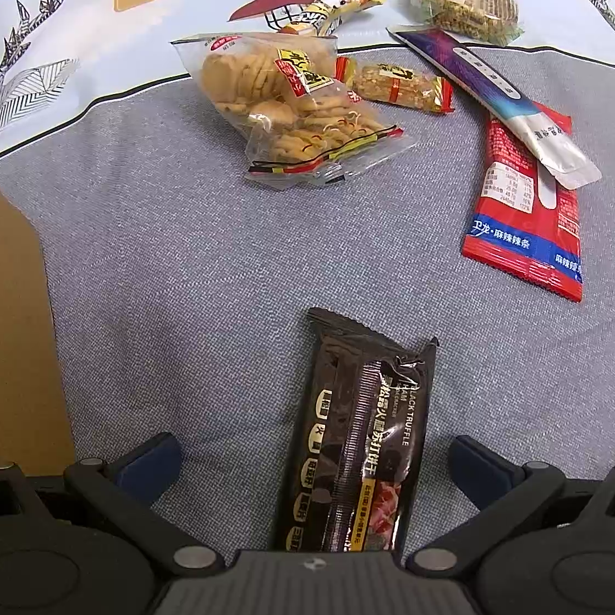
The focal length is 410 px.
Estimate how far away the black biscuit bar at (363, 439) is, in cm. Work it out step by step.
Real size ≈ 4.2 cm
Opposite edges: (295, 428), (424, 449)
Size in the image = √((424 − 295)² + (449 − 428)²) = 131 px
Depth = focal length × real size ÷ size in the image = 410 × 4.2 ÷ 131 = 13.1 cm
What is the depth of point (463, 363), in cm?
14.5
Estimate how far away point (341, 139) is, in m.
0.150
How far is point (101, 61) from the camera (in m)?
0.192
